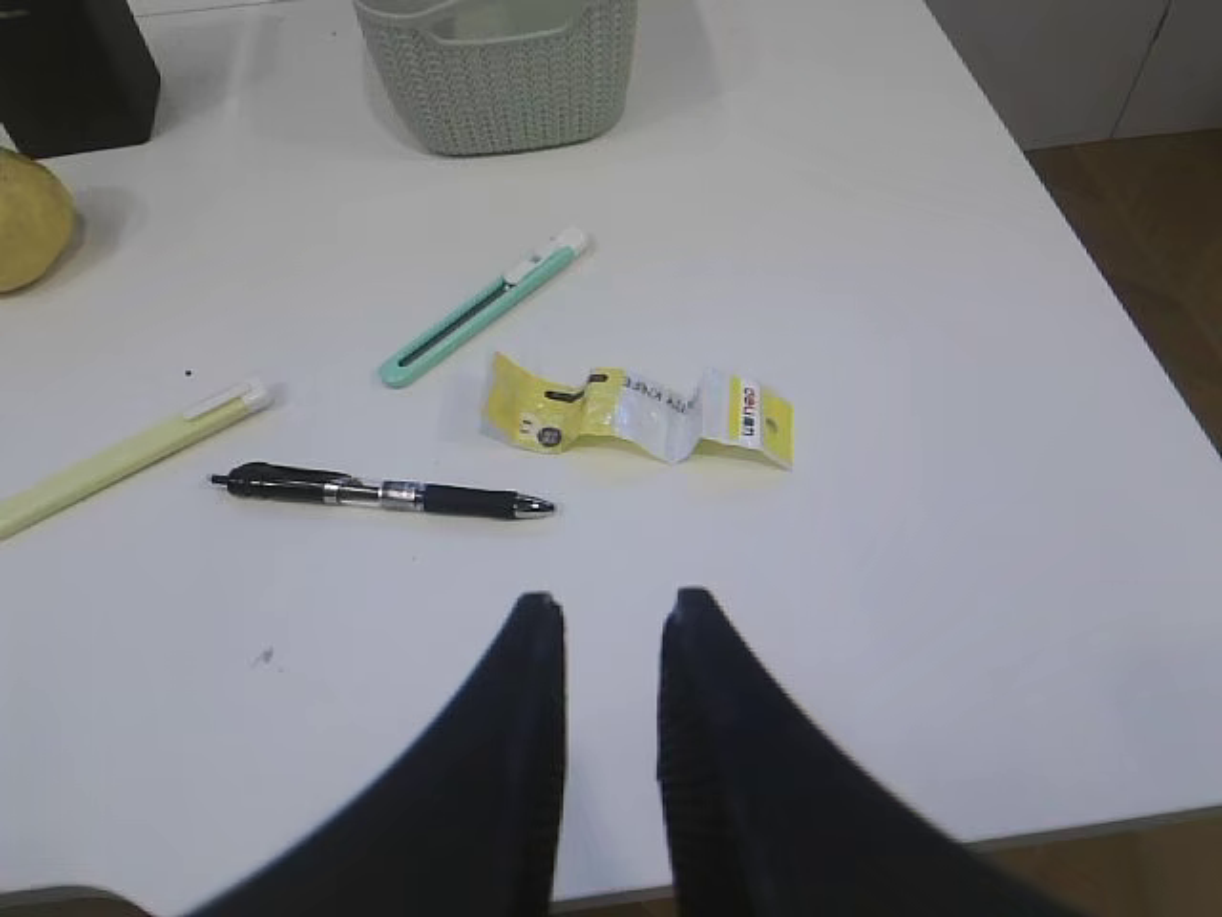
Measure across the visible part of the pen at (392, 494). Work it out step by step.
True span ≈ 14.1 cm
Edge pixels: (219, 475), (549, 513)
Span in pixels = √((549 - 219)² + (513 - 475)²) = 332 px
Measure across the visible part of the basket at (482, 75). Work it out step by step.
True span ≈ 13.3 cm
Edge pixels: (380, 78), (629, 78)
Span in pixels = 629 - 380 = 249 px
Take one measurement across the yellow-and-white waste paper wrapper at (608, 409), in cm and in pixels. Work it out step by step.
True span ≈ 13.1 cm
Edge pixels: (488, 400), (790, 424)
Span in pixels = √((790 - 488)² + (424 - 400)²) = 303 px
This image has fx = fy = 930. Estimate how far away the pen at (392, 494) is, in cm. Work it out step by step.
Distance from the camera = focal length × true span / span in pixels = 930 × 14.1 / 332 = 39.5 cm
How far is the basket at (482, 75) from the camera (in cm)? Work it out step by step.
Distance from the camera = focal length × true span / span in pixels = 930 × 13.3 / 249 = 49.7 cm
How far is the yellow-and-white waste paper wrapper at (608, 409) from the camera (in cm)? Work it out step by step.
Distance from the camera = focal length × true span / span in pixels = 930 × 13.1 / 303 = 40.2 cm
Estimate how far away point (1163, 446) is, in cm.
39.1
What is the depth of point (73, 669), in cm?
35.4
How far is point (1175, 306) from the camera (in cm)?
138.8
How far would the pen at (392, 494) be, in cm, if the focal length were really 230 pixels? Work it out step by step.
Distance from the camera = focal length × true span / span in pixels = 230 × 14.1 / 332 = 9.8 cm
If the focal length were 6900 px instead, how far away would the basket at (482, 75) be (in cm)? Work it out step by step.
Distance from the camera = focal length × true span / span in pixels = 6900 × 13.3 / 249 = 368.6 cm
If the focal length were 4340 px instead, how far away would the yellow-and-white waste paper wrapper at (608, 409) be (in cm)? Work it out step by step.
Distance from the camera = focal length × true span / span in pixels = 4340 × 13.1 / 303 = 187.6 cm
